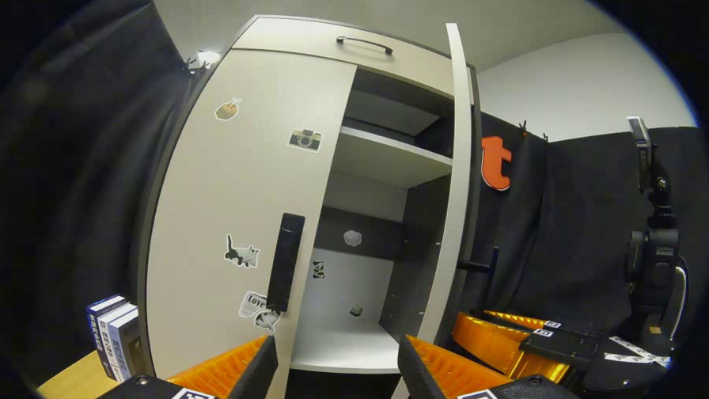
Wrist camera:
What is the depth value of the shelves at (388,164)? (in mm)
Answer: 534 mm.
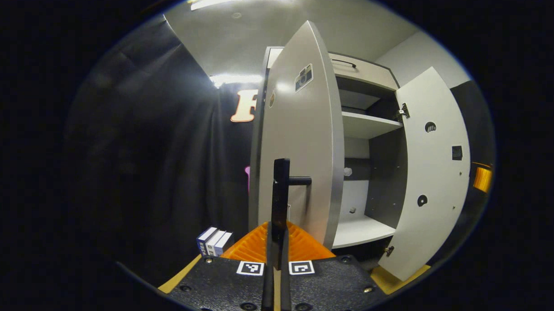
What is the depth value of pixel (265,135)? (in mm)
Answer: 312 mm.
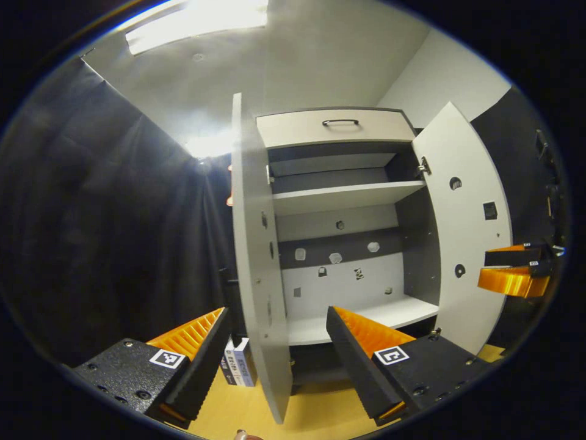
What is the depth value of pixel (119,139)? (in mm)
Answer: 463 mm.
